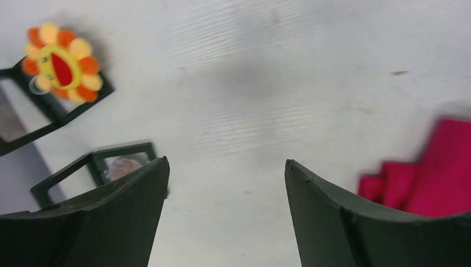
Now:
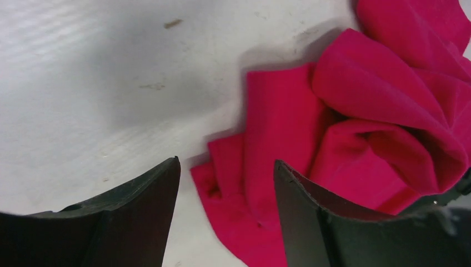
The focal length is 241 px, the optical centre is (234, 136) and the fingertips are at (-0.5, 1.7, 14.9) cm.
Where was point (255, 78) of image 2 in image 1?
[446, 124]
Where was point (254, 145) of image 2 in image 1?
[429, 174]
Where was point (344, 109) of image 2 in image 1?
out of view
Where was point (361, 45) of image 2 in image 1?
out of view
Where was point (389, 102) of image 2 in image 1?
out of view
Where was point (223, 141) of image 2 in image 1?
[397, 165]
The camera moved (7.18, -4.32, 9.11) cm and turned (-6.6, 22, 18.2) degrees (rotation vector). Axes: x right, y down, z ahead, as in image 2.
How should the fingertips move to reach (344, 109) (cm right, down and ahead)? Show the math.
Same point in image 1: out of view, so can't triangulate
Estimated depth ≈ 17.8 cm
Right of the camera = (x − centre x) × depth / focal length = (344 − 234) × 17.8 / 241 = 8.1 cm
Down from the camera = (y − centre y) × depth / focal length = (109 − 136) × 17.8 / 241 = -2.0 cm
Offset = (right, down, depth) − fingertips = (8.1, -2.0, 17.8) − (-0.5, 1.7, 14.9) = (8.6, -3.7, 2.9) cm
If I closed now, would that point be between the fingertips? no
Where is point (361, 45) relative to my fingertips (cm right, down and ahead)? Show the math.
Same point in image 1: out of view, so can't triangulate
Estimated depth ≈ 18.1 cm
Right of the camera ≈ 9.7 cm
Down from the camera ≈ -6.9 cm
Offset = (right, down, depth) − fingertips = (9.7, -6.9, 18.1) − (-0.5, 1.7, 14.9) = (10.2, -8.6, 3.2) cm
If I closed now, would that point be between the fingertips? no
